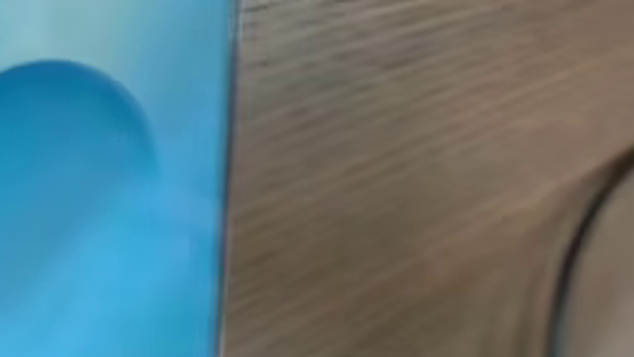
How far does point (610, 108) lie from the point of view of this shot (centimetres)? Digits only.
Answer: 21.5
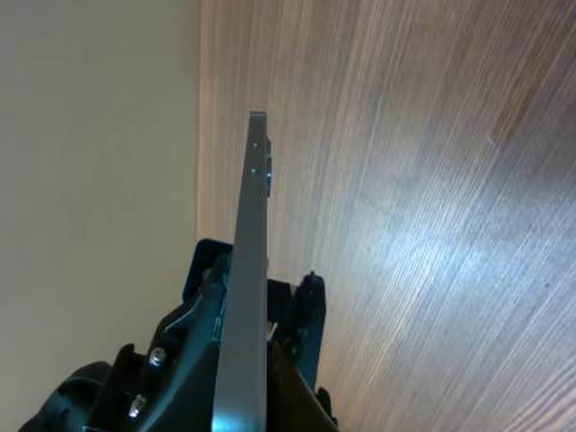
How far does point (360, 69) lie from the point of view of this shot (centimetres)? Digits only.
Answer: 38.2
